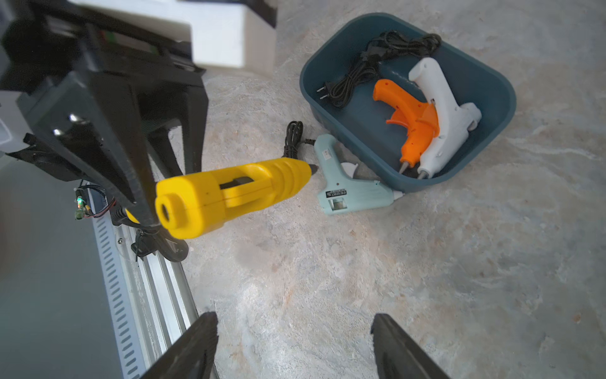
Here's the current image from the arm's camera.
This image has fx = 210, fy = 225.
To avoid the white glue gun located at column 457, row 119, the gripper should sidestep left.
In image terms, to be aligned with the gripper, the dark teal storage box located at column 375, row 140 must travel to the left.
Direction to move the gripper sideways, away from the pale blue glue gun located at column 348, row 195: left.
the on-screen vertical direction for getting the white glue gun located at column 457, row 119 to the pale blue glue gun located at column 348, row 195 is down
